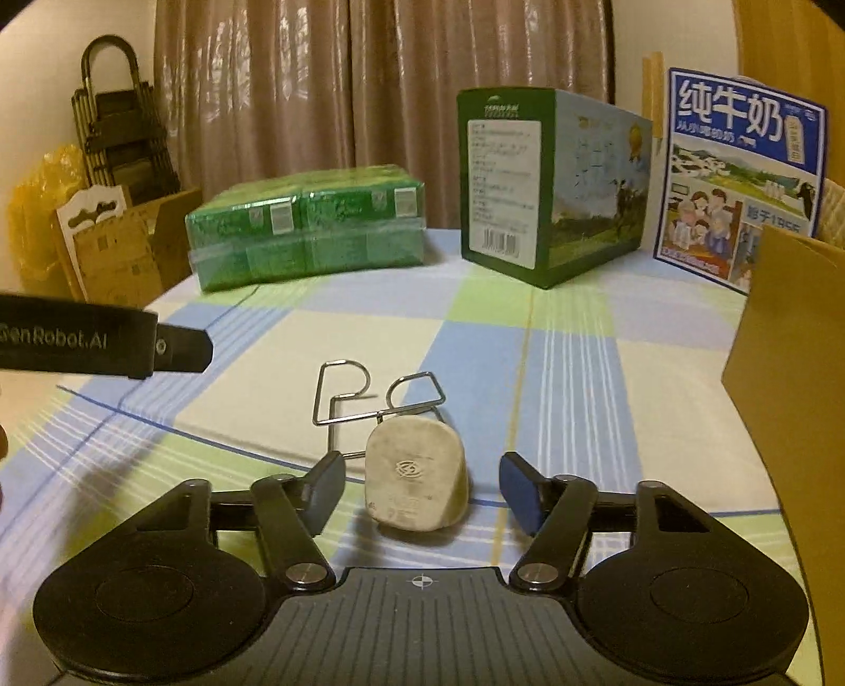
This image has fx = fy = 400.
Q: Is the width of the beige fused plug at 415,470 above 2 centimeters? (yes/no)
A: Yes.
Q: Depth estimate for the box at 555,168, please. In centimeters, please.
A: Around 31.6 centimeters.
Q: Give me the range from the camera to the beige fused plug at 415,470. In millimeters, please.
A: The camera is 165 millimeters from the beige fused plug at 415,470.
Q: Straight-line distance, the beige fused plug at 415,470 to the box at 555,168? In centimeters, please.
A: Looks like 30.0 centimeters.
